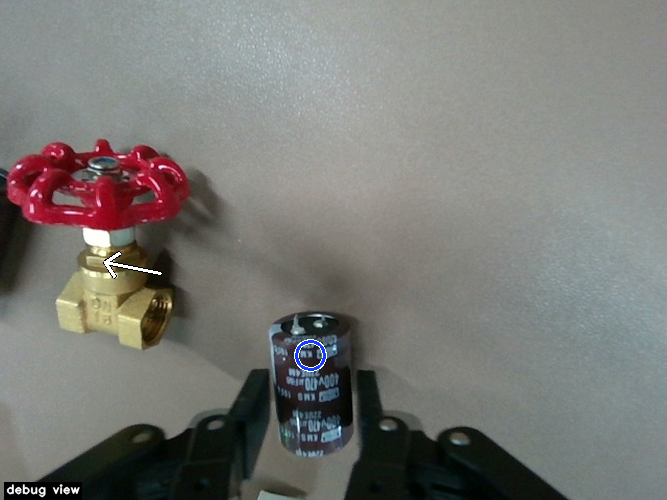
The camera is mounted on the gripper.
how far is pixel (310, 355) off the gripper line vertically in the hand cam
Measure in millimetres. 29 up
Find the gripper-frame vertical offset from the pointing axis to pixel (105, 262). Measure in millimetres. 61 up
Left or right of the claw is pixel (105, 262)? left
